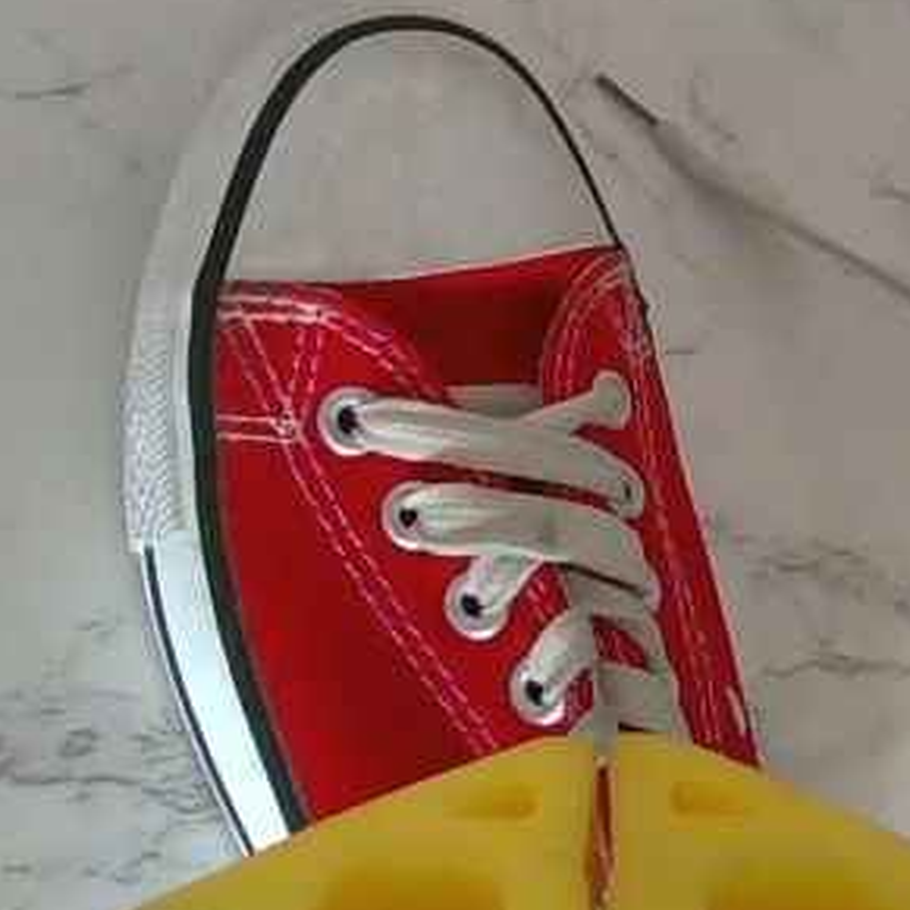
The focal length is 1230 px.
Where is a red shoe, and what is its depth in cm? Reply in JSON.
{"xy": [415, 522], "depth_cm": 17.8}
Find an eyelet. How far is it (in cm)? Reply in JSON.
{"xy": [337, 412], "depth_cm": 17.7}
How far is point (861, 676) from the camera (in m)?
0.267
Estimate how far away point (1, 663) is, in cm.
17.8
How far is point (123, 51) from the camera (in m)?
0.215
